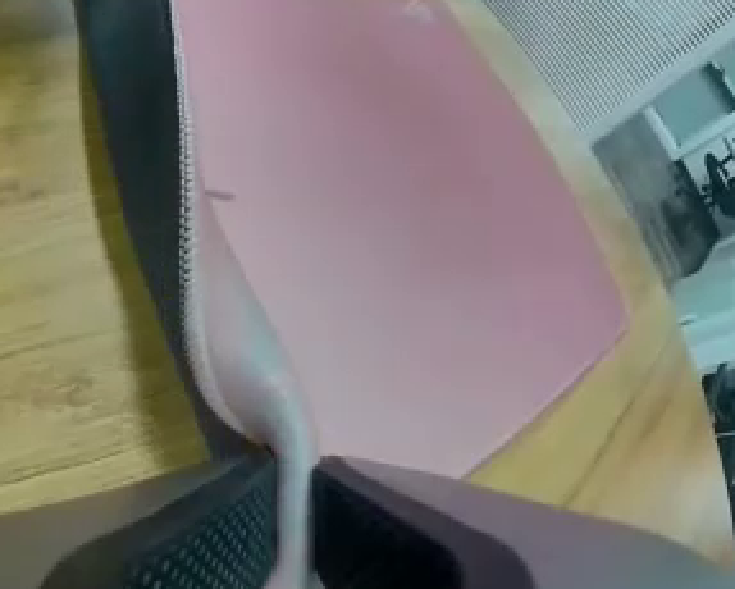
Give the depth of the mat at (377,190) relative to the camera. About 9.3 inches.
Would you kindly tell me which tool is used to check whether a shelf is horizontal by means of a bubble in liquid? A spirit level
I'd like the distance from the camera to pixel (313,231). About 8.1 inches.
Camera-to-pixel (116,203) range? About 6.2 inches.
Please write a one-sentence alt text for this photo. A gripper pinches a flexible pink sheet with a dark underside on a pale, grainy surface.
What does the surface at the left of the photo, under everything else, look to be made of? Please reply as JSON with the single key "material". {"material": "wood or wood-effect laminate"}
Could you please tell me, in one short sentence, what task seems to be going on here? The gripper seems to be lifting or folding a flexible pink sheet by pinching part of it.
